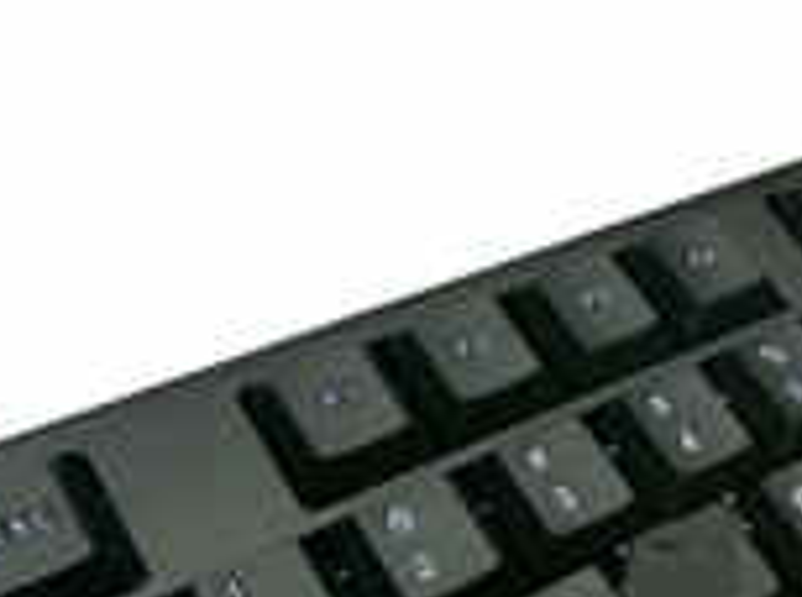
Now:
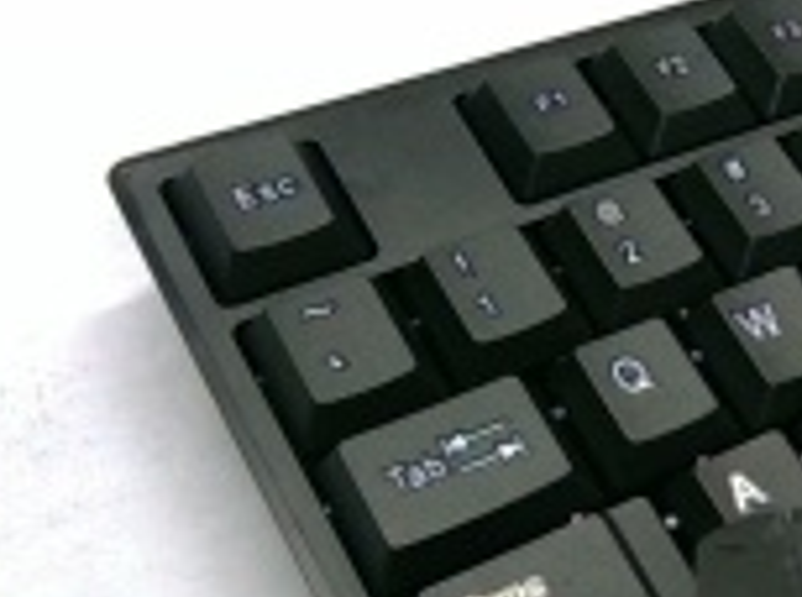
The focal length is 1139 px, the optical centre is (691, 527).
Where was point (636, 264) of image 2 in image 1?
[428, 578]
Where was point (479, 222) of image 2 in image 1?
[258, 538]
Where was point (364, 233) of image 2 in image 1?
[132, 555]
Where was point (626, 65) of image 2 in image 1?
[422, 347]
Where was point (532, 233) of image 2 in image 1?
[316, 543]
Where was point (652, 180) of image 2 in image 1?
[447, 475]
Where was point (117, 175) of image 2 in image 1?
out of view
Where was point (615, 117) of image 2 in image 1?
[410, 408]
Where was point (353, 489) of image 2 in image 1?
out of view
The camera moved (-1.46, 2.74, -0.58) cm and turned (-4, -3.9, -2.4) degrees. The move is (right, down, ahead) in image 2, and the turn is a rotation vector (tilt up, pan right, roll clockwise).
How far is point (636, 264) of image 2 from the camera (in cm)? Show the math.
Same point in image 1: (428, 578)
Lens distortion: small
With the camera's turn undone = (428, 578) rotated by (4, 3.9, 2.4) degrees = (508, 489)
Parallax in y = 489 - 264 = 225 px
Pixels from centre = 489 - 527 = -38 px
Depth = (focal length * move down - pixels from centre * move ahead) / parallax = (1139 * 2.74 - (-38) * (-0.58)) / 225 = (3120.86 - 22.04) / 225 = 3098.82 / 225 = 13.8 cm
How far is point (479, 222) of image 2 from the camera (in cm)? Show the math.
Same point in image 1: (258, 538)
Lens distortion: small
With the camera's turn undone = (258, 538) rotated by (4, 3.9, 2.4) degrees = (345, 443)
Parallax in y = 443 - 222 = 221 px
Pixels from centre = 443 - 527 = -84 px
Depth = (focal length * move down - pixels from centre * move ahead) / parallax = (1139 * 2.74 - (-84) * (-0.58)) / 221 = (3120.86 - 48.72) / 221 = 3072.14 / 221 = 13.9 cm
